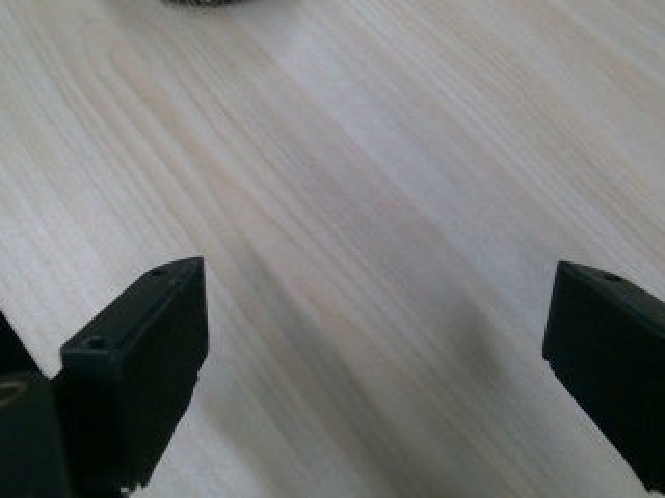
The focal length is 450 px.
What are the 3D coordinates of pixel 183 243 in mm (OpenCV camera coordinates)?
(-42, -1, 128)

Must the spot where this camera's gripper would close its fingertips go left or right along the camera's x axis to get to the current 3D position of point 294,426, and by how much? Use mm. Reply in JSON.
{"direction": "left", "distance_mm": 19}

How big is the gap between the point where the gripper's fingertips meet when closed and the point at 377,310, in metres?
0.016

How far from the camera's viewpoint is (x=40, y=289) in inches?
4.95

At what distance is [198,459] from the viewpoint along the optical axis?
0.379 feet

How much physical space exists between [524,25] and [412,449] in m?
0.132

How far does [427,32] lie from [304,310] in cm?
9.6

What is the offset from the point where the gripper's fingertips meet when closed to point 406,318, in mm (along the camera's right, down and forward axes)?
(11, 13, 11)

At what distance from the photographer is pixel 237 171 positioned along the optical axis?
0.133 metres

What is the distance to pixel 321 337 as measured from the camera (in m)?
0.122

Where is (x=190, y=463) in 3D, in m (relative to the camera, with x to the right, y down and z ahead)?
(-0.036, 0.055, 0.115)

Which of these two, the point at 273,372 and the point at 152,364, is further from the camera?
the point at 273,372

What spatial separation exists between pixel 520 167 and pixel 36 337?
5.72 inches

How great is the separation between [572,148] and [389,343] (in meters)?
0.080

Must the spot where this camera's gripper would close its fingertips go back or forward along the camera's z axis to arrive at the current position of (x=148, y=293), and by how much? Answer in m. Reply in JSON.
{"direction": "back", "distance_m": 0.036}

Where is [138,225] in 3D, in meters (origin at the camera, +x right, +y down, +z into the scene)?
(-0.056, -0.007, 0.130)

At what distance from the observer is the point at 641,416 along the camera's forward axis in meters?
0.069

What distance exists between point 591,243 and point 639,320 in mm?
65

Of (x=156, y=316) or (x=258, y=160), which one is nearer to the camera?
(x=156, y=316)

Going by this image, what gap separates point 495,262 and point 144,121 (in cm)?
11.2

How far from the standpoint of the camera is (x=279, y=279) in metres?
0.126

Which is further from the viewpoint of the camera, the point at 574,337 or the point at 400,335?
the point at 400,335

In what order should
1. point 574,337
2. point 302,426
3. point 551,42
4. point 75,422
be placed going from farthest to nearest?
point 551,42
point 302,426
point 574,337
point 75,422

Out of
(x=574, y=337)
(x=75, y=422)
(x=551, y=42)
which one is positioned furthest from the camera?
(x=551, y=42)

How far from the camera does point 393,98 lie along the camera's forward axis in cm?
13.8

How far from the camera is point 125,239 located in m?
0.129

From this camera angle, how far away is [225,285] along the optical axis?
12.6cm
